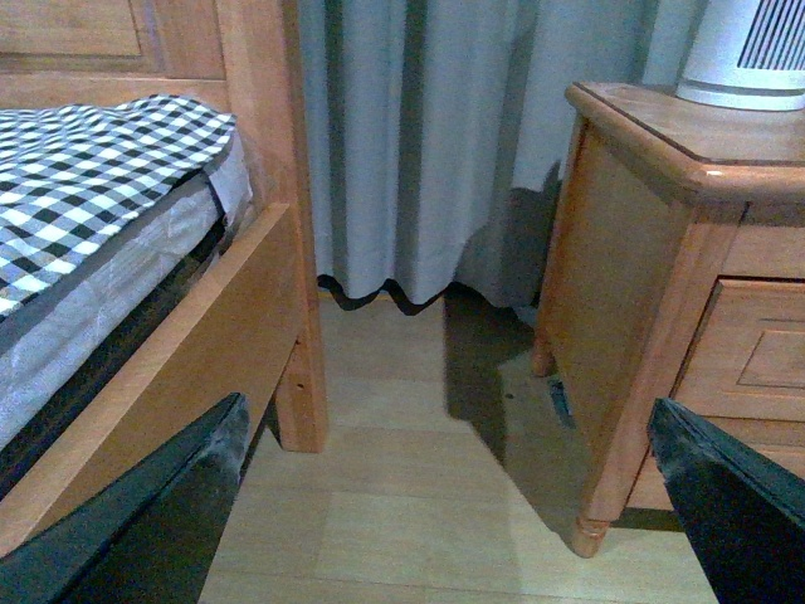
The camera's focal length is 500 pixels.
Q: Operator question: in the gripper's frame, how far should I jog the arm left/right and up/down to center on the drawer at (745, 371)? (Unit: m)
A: Go 0.294 m to the right and 0.197 m down.
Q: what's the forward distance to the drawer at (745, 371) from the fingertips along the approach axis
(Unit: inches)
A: Looks like 10.8 in.
